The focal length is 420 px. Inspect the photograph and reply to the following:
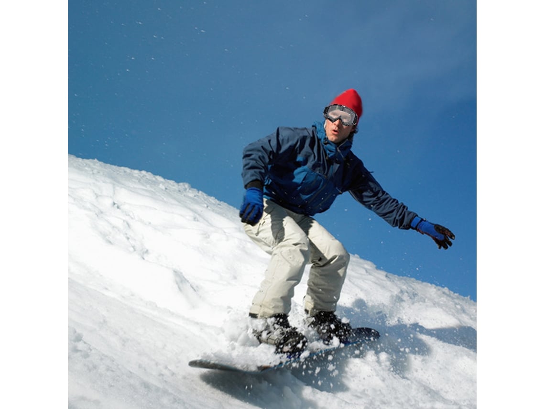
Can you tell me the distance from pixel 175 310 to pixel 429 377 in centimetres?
234

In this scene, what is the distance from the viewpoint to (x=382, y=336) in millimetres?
4145

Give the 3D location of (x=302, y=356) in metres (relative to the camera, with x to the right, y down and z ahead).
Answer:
(0.21, 1.05, 2.92)

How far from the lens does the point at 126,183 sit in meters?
7.62

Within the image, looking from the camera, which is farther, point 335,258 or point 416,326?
point 416,326

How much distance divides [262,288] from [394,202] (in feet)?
6.19

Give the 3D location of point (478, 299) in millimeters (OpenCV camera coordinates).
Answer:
(1198, 550, 2459)

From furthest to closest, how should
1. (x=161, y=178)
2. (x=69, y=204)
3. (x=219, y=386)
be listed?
(x=161, y=178) > (x=69, y=204) > (x=219, y=386)

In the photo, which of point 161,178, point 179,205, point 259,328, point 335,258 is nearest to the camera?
point 259,328

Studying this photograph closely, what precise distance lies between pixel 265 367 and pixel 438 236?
2.40 meters

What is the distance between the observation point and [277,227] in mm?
3381

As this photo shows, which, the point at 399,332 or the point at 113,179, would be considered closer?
the point at 399,332

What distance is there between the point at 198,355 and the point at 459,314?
4.33 meters

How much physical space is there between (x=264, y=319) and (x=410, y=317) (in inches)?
114

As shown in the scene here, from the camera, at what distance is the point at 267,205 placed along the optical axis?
3537mm

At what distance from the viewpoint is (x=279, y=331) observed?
2.94 meters

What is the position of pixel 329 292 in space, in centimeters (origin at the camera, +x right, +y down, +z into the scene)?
(50, 78, 375)

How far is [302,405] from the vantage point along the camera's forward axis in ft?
8.38

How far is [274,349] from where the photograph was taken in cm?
284

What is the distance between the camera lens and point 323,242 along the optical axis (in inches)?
146

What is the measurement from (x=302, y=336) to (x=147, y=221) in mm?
3684

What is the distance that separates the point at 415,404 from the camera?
120 inches
